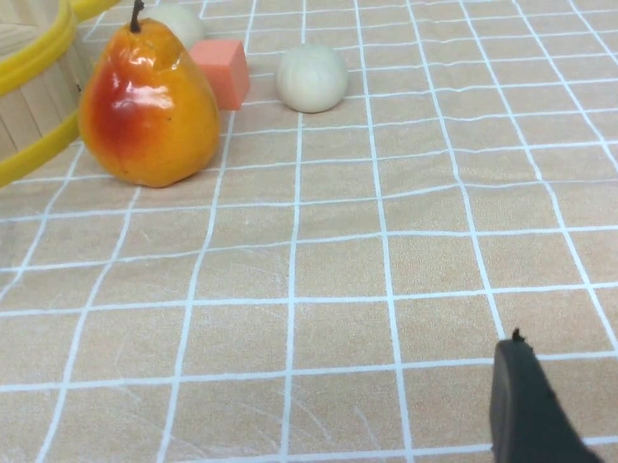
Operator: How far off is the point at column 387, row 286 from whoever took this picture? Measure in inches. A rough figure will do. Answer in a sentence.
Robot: In this image, the depth of the point at column 387, row 286 is roughly 11 in.
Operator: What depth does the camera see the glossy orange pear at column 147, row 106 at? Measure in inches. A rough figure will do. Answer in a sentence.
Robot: The camera is separated from the glossy orange pear at column 147, row 106 by 13 in.
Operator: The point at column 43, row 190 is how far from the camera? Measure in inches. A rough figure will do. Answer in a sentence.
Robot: The point at column 43, row 190 is at a depth of 15 in.
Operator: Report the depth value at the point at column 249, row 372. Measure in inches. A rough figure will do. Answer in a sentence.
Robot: The distance between the lens and the point at column 249, row 372 is 10 in.
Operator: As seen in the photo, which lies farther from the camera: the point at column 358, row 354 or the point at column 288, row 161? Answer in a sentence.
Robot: Out of the point at column 358, row 354 and the point at column 288, row 161, the one further from the camera is the point at column 288, row 161.
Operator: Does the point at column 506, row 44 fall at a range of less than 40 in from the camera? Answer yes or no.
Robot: Yes
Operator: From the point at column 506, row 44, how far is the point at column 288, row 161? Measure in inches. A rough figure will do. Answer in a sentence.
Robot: The real-world distance between the point at column 506, row 44 and the point at column 288, row 161 is approximately 9 in.
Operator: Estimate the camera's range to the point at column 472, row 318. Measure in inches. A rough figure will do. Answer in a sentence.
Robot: Judging by eye, the point at column 472, row 318 is 11 in from the camera.
